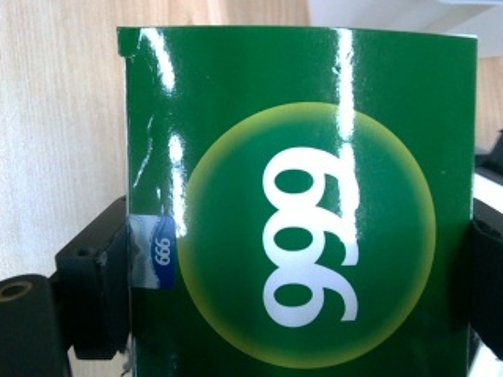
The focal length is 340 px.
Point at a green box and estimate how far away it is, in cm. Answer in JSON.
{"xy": [301, 124], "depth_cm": 7.3}
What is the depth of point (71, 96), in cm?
19.8
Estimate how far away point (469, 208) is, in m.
0.078
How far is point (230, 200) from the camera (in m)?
0.073
